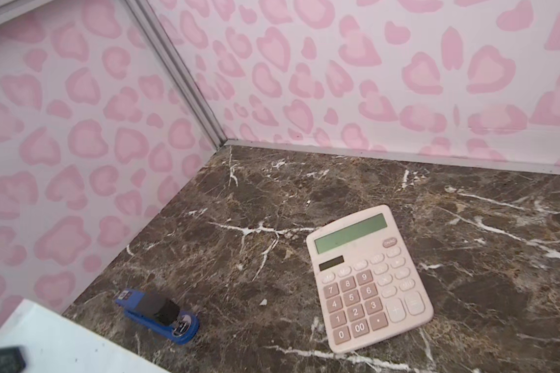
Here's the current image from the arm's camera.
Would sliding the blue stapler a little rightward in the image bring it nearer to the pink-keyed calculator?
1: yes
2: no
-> 1
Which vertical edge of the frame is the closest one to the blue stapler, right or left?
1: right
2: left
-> 2
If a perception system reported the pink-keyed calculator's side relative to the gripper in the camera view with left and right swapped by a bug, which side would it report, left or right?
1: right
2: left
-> 2
